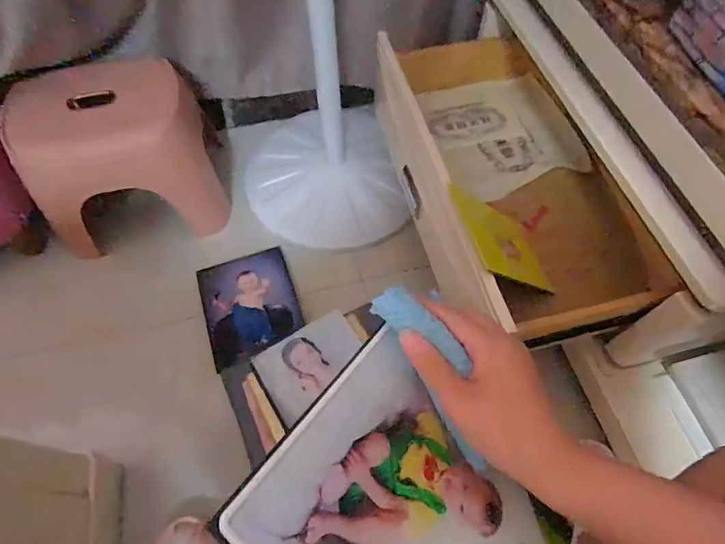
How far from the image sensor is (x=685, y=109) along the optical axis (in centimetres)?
43.5

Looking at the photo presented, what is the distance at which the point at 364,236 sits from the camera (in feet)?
2.774

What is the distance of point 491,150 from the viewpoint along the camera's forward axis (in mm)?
742

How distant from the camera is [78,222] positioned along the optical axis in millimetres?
761

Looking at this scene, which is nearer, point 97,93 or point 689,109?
point 689,109

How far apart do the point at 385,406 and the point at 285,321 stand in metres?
0.478

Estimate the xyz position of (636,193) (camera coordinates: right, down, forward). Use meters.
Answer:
(0.314, -0.090, 0.510)

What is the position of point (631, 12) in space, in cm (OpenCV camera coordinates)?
(29.3, -28.2, 48.4)

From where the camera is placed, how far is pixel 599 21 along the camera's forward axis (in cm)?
52.1

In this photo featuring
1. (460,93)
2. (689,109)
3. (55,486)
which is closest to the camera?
(689,109)

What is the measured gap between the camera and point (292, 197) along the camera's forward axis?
89.3 cm

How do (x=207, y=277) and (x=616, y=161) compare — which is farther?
(x=207, y=277)

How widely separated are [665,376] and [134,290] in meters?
0.888

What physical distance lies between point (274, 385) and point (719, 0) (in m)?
0.610

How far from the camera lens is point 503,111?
0.780m

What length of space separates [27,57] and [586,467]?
85.5 cm

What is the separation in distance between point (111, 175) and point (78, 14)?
24.1 centimetres

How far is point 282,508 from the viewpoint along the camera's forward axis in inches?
9.12

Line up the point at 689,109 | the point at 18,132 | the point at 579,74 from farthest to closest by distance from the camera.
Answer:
the point at 18,132
the point at 579,74
the point at 689,109

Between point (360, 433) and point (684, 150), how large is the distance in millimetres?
431

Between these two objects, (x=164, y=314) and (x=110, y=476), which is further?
(x=164, y=314)

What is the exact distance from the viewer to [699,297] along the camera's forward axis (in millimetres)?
456

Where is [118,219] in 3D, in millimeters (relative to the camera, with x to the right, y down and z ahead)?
(-442, -96, 806)
